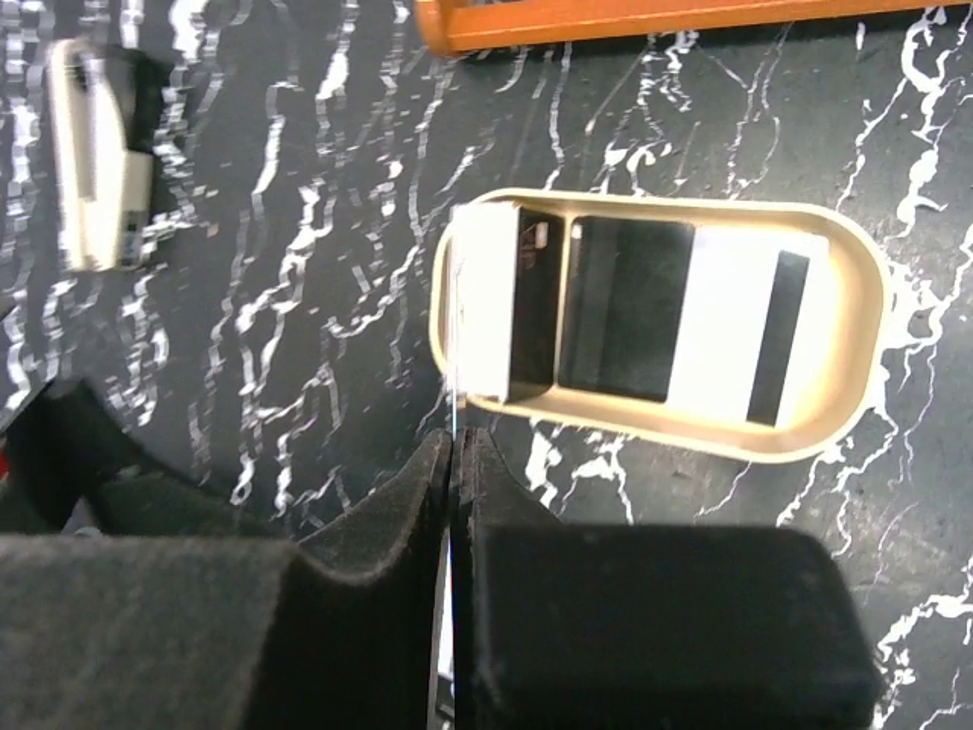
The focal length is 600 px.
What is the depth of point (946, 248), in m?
0.242
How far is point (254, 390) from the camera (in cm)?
40.3
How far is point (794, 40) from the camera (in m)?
0.254
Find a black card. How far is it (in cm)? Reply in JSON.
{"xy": [624, 304], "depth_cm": 29.4}
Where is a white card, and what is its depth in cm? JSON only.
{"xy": [484, 304], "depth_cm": 26.3}
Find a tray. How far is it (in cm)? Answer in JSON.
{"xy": [687, 440], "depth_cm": 26.3}
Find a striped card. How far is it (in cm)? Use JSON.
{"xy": [753, 327], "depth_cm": 27.3}
